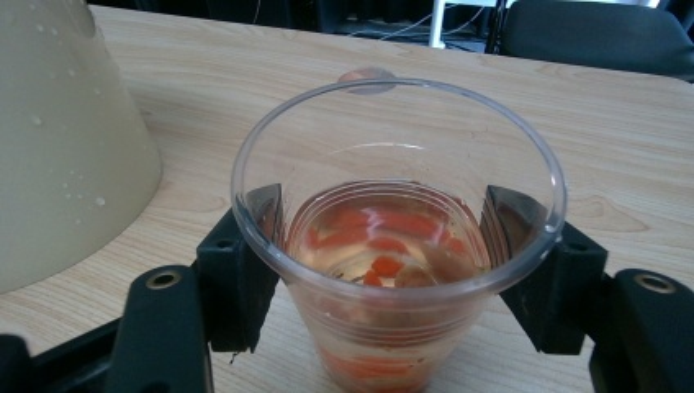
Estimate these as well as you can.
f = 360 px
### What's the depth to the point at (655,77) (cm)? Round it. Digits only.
29

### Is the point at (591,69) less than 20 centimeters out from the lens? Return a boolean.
false

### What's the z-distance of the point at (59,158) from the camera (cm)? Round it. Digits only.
15

